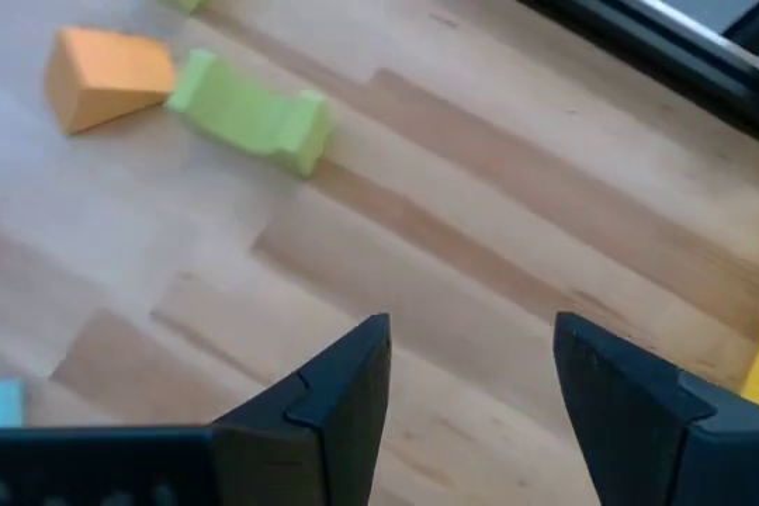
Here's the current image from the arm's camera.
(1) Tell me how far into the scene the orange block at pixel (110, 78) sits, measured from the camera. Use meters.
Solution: Around 0.197 m.
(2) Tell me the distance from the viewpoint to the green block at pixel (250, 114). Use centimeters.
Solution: Around 21.1 cm.
